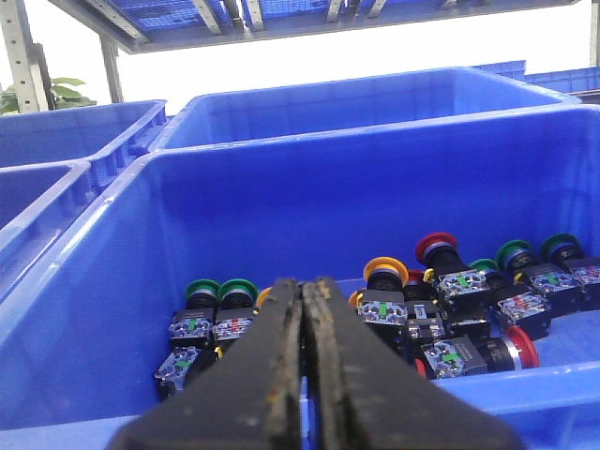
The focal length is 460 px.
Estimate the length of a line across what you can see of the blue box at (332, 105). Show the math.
Actual size ≈ 42.4 cm
Edge pixels: (169, 124), (525, 84)
Size in pixels = √((525 - 169)² + (124 - 84)²) = 358 px
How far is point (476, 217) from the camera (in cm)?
45.8
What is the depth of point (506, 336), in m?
0.348
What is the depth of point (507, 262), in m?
0.444
